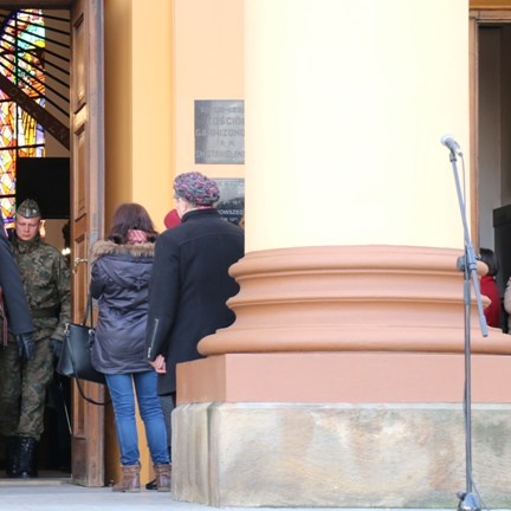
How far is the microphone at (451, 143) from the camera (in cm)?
697.7
